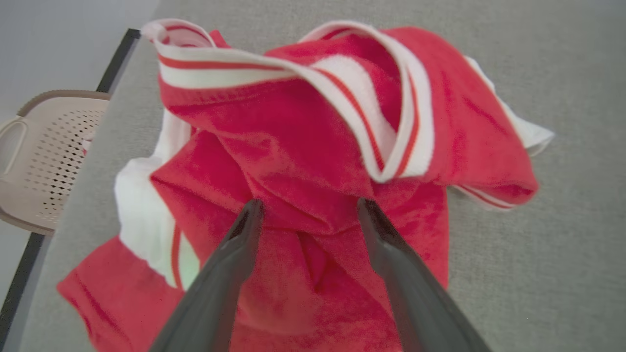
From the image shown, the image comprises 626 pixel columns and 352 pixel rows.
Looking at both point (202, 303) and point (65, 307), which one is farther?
point (65, 307)

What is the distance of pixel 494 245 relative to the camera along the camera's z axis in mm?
159

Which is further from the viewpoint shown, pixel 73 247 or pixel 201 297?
pixel 73 247

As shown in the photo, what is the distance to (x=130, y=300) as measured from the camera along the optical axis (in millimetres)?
140

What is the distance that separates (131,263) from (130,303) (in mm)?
23

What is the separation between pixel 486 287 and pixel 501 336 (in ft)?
0.096

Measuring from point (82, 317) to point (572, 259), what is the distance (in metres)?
0.324

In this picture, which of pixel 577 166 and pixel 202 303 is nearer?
pixel 202 303

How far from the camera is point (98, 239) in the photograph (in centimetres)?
16.8

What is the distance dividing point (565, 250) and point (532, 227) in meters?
0.027

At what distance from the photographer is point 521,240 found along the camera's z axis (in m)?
0.160

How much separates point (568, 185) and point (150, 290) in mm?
300

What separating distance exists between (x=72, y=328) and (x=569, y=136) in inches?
15.85

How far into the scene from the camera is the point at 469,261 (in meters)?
0.156

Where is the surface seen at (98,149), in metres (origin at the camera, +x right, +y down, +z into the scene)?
(-0.168, -0.016, 0.185)

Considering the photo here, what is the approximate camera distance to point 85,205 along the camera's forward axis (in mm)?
177

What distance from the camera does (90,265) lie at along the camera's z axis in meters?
0.148

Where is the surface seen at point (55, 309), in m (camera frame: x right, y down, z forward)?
(-0.180, 0.098, 0.157)

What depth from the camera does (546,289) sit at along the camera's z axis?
15.0cm

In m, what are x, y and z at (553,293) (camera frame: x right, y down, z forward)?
(0.161, 0.082, 0.150)

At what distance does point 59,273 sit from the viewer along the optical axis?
163mm
